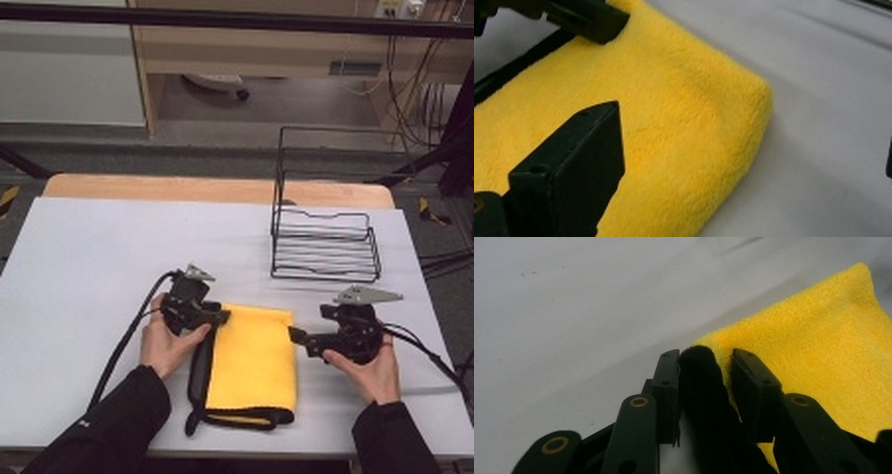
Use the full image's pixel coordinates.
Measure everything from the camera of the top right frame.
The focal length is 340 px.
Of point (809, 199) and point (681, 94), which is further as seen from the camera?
point (681, 94)

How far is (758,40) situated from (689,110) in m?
0.066

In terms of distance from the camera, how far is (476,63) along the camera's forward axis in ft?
0.839

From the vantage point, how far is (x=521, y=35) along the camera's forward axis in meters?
0.259

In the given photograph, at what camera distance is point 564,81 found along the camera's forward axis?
204mm

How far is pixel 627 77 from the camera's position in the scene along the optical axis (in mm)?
181

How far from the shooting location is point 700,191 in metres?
0.133

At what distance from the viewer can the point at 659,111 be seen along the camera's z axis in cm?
16.0

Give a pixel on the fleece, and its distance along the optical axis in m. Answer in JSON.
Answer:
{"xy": [649, 136], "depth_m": 0.155}

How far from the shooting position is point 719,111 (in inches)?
5.62

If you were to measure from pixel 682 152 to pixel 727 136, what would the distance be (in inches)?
0.78

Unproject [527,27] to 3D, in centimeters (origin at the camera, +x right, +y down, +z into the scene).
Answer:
(-11.4, -6.7, 26.3)

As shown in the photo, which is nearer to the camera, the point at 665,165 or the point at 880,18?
the point at 665,165

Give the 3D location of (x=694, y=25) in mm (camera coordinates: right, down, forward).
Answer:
(7, -57, 209)

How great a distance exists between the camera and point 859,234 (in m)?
0.122

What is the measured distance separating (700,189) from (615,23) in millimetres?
114

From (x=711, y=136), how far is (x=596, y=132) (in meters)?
0.065

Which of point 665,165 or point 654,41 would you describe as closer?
point 665,165
